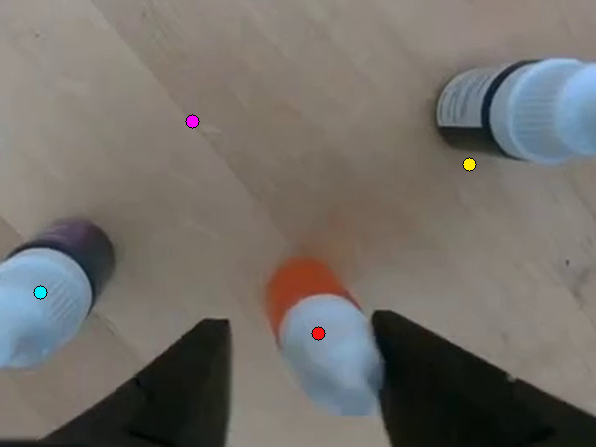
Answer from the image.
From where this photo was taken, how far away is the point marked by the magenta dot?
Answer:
Looks like 122 millimetres.
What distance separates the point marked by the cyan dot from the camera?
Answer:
Maybe 88 millimetres.
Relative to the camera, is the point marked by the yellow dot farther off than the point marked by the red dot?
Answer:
Yes.
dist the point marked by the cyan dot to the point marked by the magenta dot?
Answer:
53 millimetres
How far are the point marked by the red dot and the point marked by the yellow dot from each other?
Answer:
They're about 65 millimetres apart.
